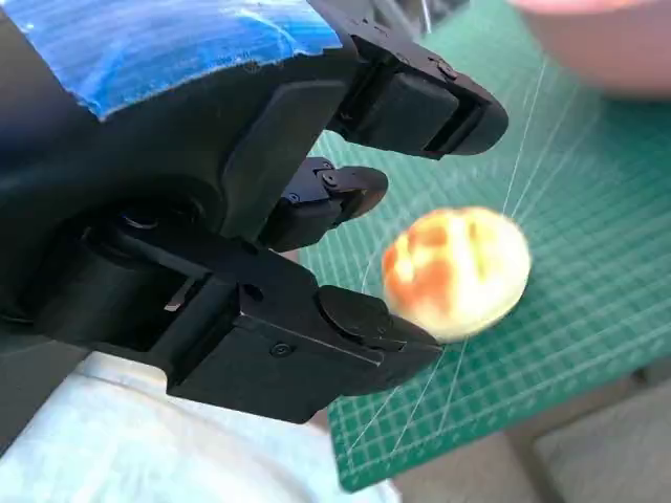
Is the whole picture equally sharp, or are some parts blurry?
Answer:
Some parts are blurry, especially the background, while the black fingers look fairly sharp.
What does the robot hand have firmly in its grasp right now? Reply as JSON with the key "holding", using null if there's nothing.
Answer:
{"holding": null}
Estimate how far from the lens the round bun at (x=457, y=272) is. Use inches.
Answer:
8.0
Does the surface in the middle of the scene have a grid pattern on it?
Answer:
Yes, it does.
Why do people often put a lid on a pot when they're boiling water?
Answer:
A lid traps heat and steam, so the water boils faster.
